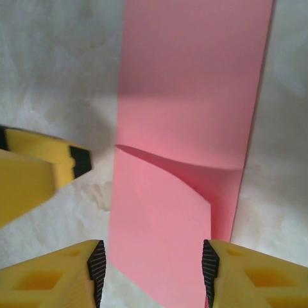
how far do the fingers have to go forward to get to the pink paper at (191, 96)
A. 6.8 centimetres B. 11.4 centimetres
A. 6.8 centimetres
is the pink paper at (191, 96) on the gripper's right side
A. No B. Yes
B. Yes
